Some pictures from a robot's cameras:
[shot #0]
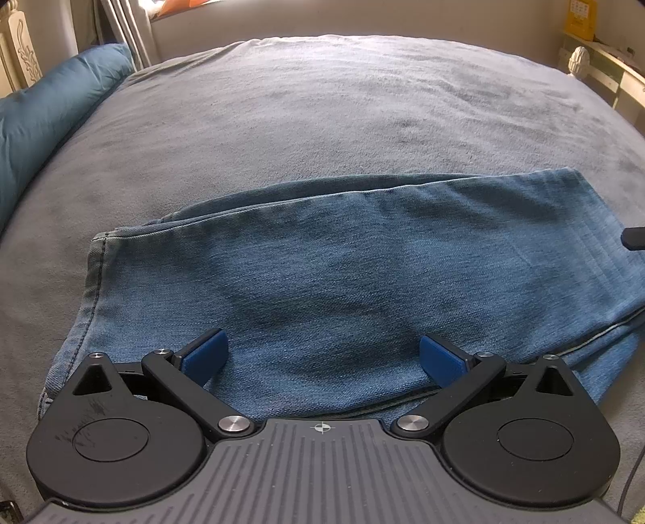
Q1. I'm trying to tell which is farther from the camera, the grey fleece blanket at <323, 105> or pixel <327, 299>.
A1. the grey fleece blanket at <323, 105>

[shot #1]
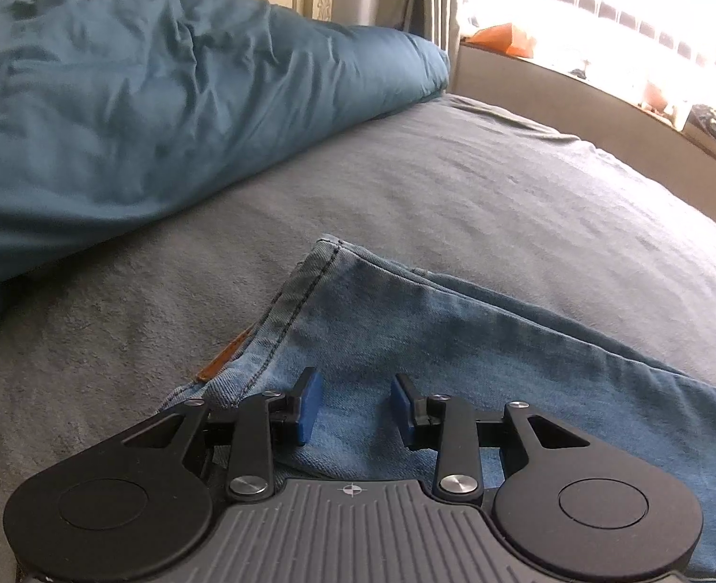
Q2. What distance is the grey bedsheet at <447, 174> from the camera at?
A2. approx. 0.394 m

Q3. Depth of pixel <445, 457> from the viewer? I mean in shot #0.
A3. approx. 0.051 m

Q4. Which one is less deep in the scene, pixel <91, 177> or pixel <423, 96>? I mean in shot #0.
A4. pixel <91, 177>

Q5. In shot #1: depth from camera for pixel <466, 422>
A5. approx. 0.090 m

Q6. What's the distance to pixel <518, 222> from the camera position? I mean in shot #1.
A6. approx. 0.334 m

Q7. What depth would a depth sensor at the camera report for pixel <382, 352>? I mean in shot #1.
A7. approx. 0.171 m

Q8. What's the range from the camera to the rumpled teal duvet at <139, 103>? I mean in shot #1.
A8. approx. 0.219 m

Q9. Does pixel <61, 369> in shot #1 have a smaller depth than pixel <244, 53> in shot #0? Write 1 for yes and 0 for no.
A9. 1

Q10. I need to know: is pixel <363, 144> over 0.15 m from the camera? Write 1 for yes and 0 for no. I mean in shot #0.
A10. 1

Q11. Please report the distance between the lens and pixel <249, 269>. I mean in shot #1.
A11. approx. 0.249 m

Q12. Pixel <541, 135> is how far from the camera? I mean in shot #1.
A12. approx. 0.604 m

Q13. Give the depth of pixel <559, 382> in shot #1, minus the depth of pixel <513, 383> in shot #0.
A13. 0.088 m

